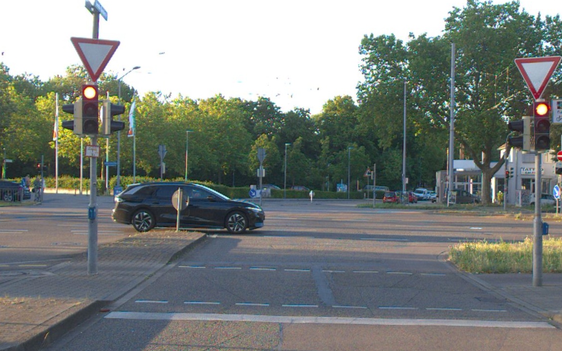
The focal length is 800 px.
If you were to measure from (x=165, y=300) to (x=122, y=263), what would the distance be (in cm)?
470

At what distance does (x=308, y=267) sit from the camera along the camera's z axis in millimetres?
16160

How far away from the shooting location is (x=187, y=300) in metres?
11.6

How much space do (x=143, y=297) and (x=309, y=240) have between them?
12353 mm

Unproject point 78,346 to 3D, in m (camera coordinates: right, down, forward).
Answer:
(-2.01, 1.62, 8.08)

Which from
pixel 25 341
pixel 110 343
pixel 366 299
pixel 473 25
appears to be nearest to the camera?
pixel 25 341

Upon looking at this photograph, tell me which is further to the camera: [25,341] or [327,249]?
[327,249]

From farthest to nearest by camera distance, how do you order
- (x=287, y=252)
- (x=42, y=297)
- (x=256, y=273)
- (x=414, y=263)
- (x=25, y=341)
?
(x=287, y=252) → (x=414, y=263) → (x=256, y=273) → (x=42, y=297) → (x=25, y=341)

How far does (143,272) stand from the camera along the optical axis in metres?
14.6

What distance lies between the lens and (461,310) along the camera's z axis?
1098 centimetres

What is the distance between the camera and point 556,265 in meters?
16.5

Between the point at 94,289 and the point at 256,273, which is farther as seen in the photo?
the point at 256,273

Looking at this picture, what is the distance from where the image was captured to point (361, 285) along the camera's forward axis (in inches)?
546

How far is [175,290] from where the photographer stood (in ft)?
41.1

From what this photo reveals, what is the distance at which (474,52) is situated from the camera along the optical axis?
62.8m

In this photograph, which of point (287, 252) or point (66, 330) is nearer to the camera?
point (66, 330)

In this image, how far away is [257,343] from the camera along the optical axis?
328 inches

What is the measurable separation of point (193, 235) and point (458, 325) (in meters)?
14.3

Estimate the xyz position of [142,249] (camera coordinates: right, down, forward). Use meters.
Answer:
(-3.06, 1.57, 17.95)

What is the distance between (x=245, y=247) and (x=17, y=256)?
5.55 metres

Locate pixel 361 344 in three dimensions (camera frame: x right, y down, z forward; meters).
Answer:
(0.84, 1.70, 8.36)

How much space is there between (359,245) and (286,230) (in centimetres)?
506

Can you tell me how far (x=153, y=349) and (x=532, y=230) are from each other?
23848 millimetres
